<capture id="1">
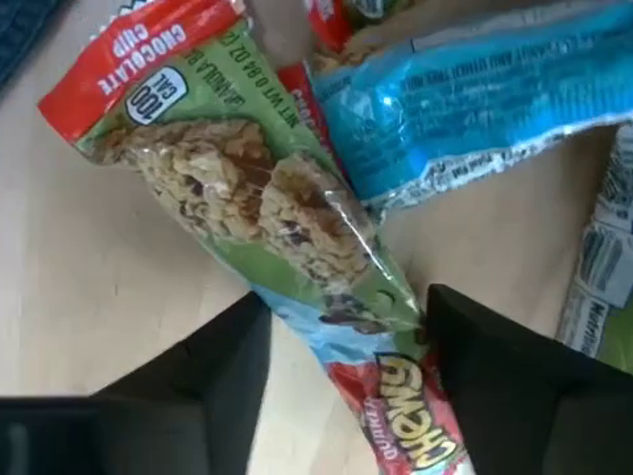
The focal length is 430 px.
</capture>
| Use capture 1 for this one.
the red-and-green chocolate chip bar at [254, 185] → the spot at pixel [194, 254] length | 0.04 m |
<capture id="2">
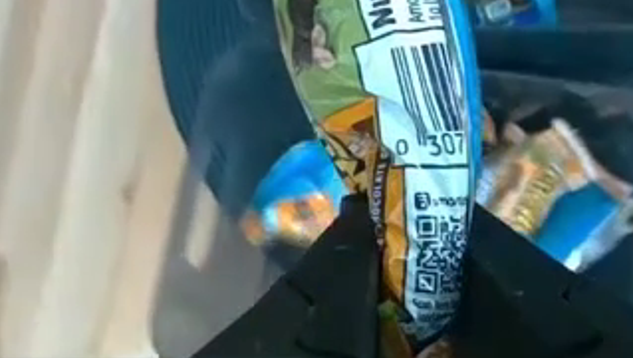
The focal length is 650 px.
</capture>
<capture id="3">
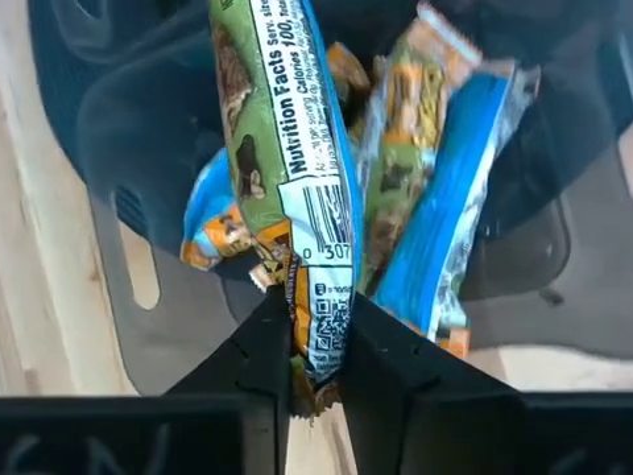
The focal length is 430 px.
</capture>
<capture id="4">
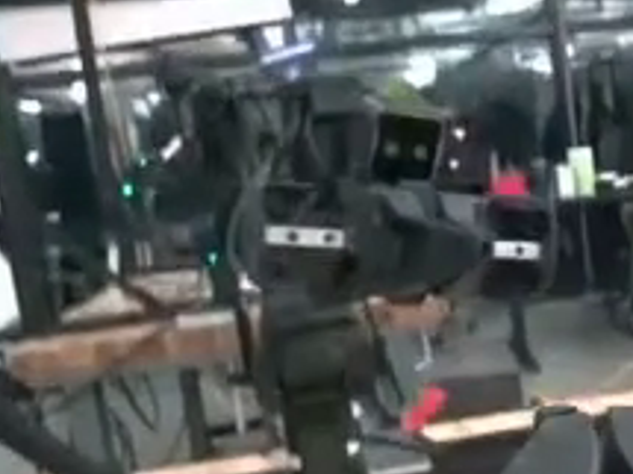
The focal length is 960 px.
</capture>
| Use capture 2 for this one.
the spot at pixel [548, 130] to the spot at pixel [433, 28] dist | 0.18 m |
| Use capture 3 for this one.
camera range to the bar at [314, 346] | 0.09 m |
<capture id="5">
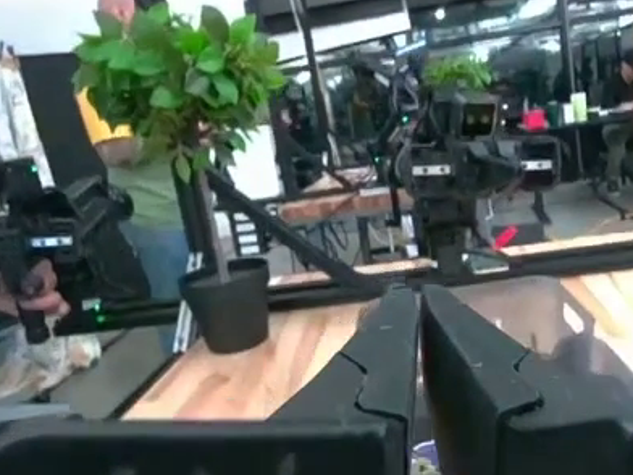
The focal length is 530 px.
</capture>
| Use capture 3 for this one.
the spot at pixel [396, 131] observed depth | 0.17 m |
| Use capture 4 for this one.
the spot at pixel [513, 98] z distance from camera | 4.70 m |
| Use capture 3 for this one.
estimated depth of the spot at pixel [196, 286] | 0.22 m |
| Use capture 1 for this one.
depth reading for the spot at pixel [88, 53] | 0.08 m |
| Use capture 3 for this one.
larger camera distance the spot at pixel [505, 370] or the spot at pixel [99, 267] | The spot at pixel [99, 267] |
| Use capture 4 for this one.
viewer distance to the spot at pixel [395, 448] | 0.79 m |
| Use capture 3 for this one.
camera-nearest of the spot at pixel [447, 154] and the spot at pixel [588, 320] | The spot at pixel [447, 154] |
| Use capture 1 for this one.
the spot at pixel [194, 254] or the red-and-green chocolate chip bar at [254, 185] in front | The red-and-green chocolate chip bar at [254, 185] |
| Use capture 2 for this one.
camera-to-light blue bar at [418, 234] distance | 0.09 m |
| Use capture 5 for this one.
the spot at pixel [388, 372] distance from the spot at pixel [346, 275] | 0.71 m |
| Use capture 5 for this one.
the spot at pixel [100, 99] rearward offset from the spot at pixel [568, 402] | 0.53 m |
